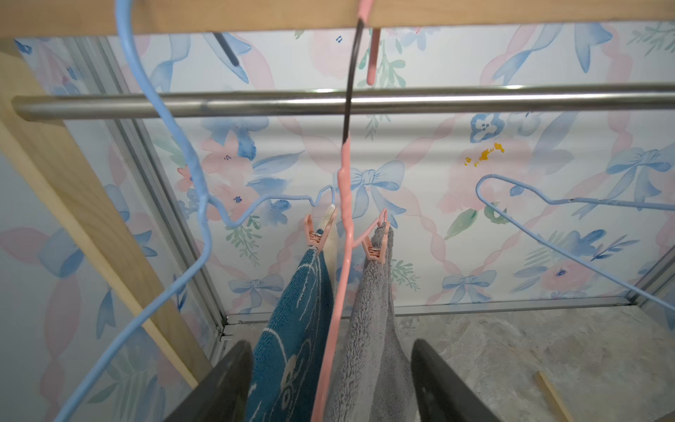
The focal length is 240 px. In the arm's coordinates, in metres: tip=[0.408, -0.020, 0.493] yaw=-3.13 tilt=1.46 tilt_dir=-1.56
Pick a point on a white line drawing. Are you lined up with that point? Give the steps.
White line drawing: pixel (289, 369)
Going straight down, the gripper lands: below the picture
Error right in the picture ~ -0.043 m
Error up in the picture ~ 0.060 m
Picture right, in the arm's axes = (cos(yaw), sin(yaw)) = (cos(-3.13), sin(-3.13)) = (-1.000, -0.012)
Picture up, in the arm's axes = (-sin(yaw), cos(yaw)) = (0.012, -1.000)
Move = error right * picture right + error up * picture up = -0.043 * (-1.000, -0.012) + 0.060 * (0.012, -1.000) = (0.044, -0.059) m
Target = tip + move = (0.408, -0.020) + (0.044, -0.059) = (0.452, -0.079) m
Distance to move = sqrt(0.044**2 + (-0.059)**2) = 0.074 m
Lined up (within 0.02 m)? 0.074 >= 0.02, so no
